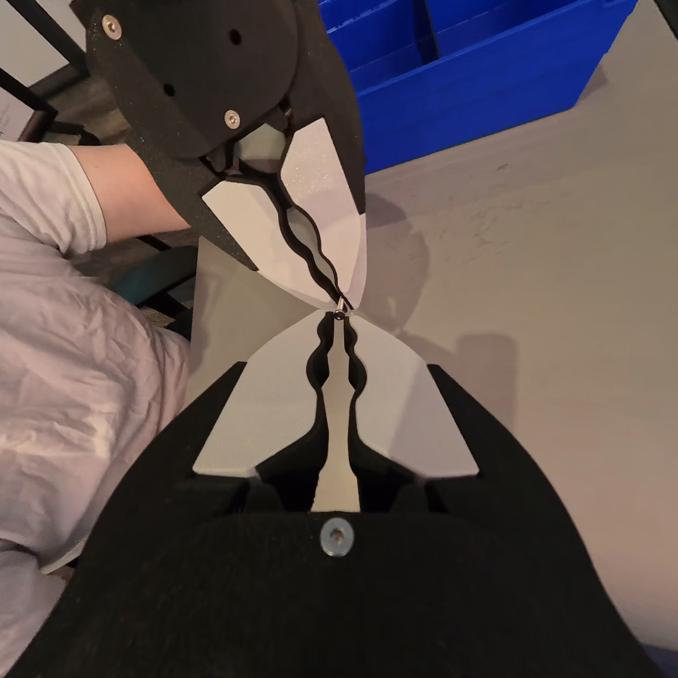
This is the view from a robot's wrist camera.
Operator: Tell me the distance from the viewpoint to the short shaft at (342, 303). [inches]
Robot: 6.4in
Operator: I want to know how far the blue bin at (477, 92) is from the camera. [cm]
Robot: 26.7cm
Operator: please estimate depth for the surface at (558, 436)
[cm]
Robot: 23.2cm
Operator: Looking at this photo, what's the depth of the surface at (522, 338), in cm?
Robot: 25.8cm
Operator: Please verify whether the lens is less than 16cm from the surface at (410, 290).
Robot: No
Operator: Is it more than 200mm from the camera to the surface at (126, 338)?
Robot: Yes
